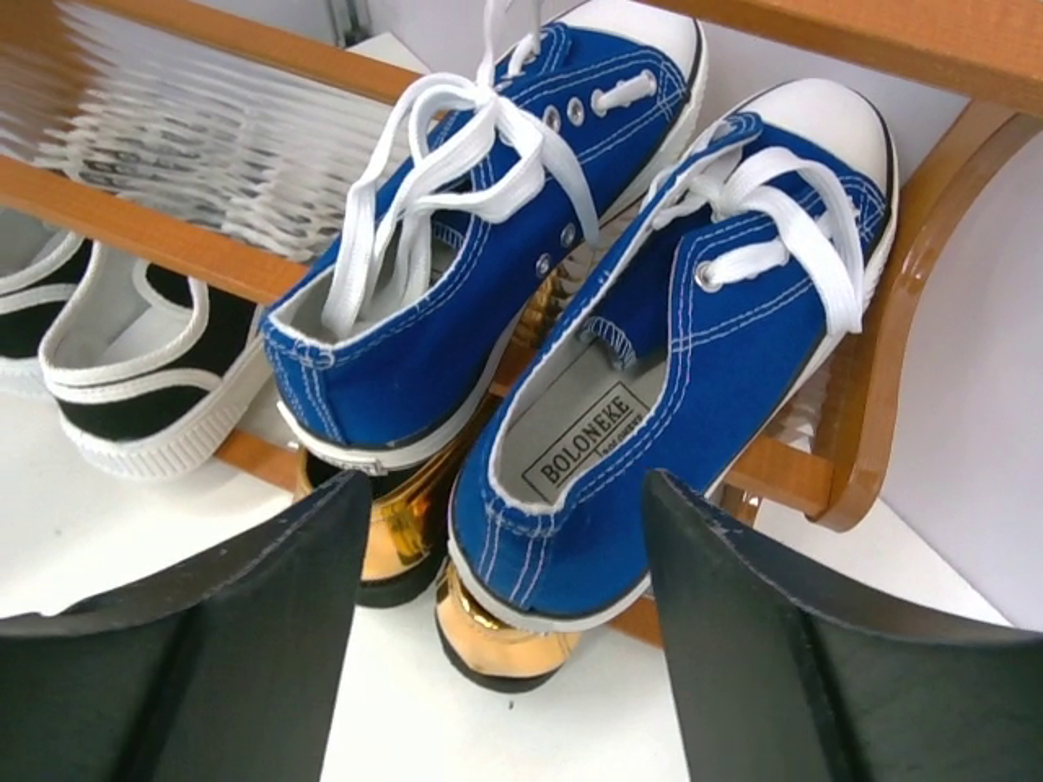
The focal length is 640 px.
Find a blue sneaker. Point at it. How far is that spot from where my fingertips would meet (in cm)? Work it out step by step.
Where the fingertips would meet: at (505, 483), depth ≈ 14.9 cm
Blue sneaker: at (385, 346), depth ≈ 16.9 cm
Ahead = object depth - fingertip depth = 16.9 - 14.9 = 2.0 cm
Right of the fingertips ≈ -3.2 cm
Down from the fingertips ≈ -3.3 cm
Total distance = sqrt(ahead^2 + right^2 + down^2) = sqrt(2.0^2 + (-3.2)^2 + (-3.3)^2) = 5.0 cm
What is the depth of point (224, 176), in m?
0.37
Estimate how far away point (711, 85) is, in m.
0.32
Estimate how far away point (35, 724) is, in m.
0.05
